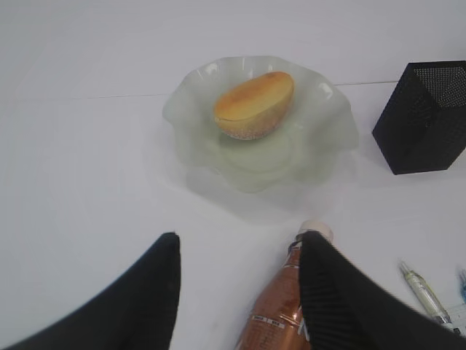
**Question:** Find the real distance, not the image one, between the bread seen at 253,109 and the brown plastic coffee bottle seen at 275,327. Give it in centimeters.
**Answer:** ~22.8 cm.

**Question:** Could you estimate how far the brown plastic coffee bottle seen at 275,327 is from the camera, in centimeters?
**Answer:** ~26.0 cm.

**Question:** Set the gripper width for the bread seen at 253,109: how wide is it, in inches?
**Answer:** ~2.6 in.

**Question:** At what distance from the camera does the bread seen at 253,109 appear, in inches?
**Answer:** ~15.8 in.

